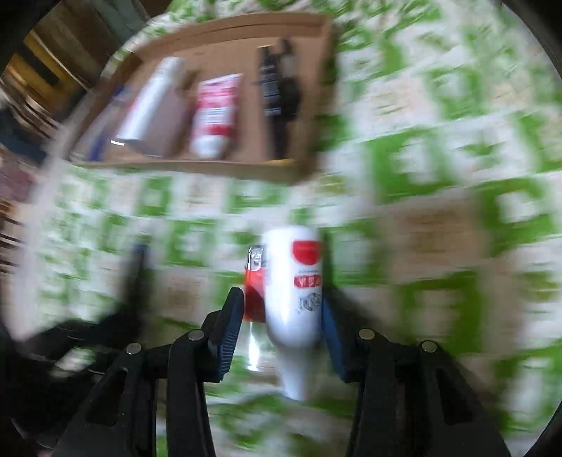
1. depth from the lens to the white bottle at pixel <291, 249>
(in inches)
3.9
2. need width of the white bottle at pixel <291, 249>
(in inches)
1.0
